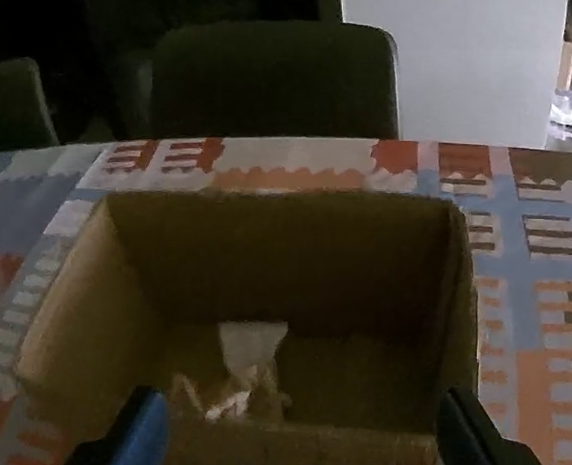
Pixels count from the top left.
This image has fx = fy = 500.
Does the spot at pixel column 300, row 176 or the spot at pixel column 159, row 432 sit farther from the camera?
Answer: spot at pixel column 300, row 176
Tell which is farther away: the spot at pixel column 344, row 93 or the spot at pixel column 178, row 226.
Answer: spot at pixel column 344, row 93
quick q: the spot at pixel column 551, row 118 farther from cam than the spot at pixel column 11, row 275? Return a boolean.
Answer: true
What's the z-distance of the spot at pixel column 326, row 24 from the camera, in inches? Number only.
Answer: 25.1
